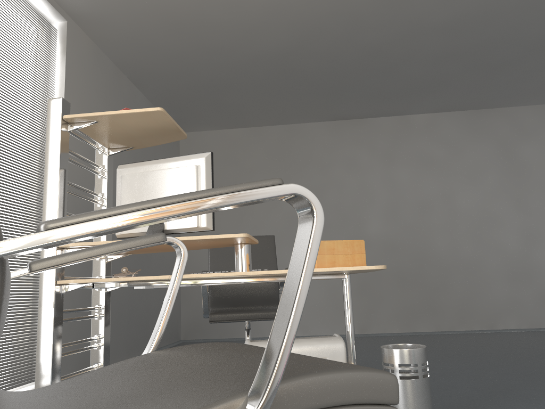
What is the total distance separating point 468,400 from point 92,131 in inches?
97.3

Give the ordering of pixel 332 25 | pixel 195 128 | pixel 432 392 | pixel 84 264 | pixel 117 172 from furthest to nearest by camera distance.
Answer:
pixel 195 128 → pixel 332 25 → pixel 84 264 → pixel 432 392 → pixel 117 172

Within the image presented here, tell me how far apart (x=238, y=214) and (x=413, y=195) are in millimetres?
2441

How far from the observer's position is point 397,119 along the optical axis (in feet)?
21.8

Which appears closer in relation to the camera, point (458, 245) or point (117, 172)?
point (117, 172)

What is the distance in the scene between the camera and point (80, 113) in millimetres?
4059

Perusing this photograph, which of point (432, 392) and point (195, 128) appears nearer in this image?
point (432, 392)

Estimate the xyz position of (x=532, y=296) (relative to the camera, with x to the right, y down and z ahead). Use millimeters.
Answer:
(3338, 1186, 6060)

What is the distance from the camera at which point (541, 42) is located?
15.6 ft

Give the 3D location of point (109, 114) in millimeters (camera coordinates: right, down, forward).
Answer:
(-732, -404, 2124)

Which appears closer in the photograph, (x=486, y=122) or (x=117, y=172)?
(x=117, y=172)

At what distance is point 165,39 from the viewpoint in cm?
441

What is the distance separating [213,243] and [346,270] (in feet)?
2.04

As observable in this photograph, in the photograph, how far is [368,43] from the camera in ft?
15.2

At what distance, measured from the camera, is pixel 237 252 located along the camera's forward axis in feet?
7.31

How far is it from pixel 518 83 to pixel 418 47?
71.5 inches

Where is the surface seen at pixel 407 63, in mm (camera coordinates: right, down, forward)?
(1453, -1521, 5082)

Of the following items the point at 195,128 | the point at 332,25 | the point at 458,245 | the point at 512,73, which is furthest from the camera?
the point at 195,128

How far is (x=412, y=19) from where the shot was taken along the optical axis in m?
4.25

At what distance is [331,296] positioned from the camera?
20.8 feet

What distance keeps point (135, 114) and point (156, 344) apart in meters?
1.40

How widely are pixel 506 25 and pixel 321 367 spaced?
4.73 meters

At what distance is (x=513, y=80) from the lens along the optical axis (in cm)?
563
